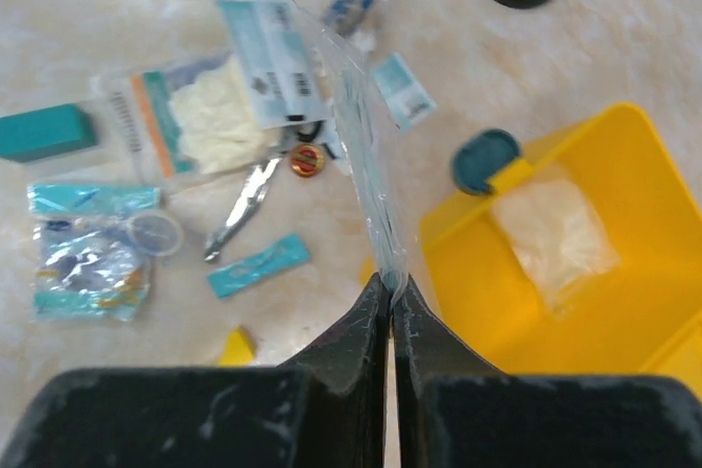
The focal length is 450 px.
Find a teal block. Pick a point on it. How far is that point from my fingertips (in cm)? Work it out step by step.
Where the fingertips would meet: pixel (392, 282), depth ≈ 14.9 cm
Teal block: pixel (45, 133), depth ≈ 29.4 cm
Ahead = object depth - fingertip depth = 29.4 - 14.9 = 14.5 cm
Right of the fingertips ≈ -23.3 cm
Down from the fingertips ≈ -7.8 cm
Total distance = √(ahead² + right² + down²) = √(14.5² + (-23.3)² + (-7.8)²) = 28.5 cm
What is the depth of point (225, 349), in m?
0.342
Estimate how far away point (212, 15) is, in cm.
34.6
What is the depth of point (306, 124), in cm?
35.9
